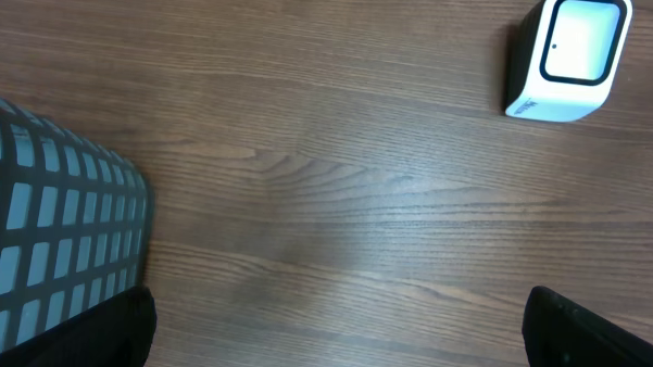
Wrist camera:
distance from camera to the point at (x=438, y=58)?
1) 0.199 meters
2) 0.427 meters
2
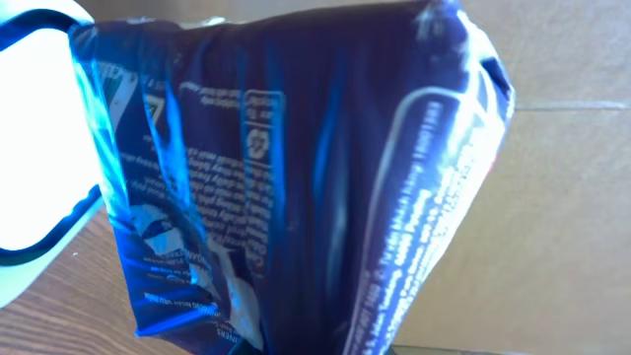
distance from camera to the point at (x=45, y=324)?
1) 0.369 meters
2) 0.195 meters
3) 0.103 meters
2
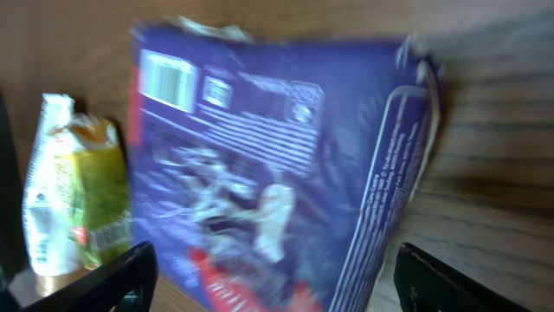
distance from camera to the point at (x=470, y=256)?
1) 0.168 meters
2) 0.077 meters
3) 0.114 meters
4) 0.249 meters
3
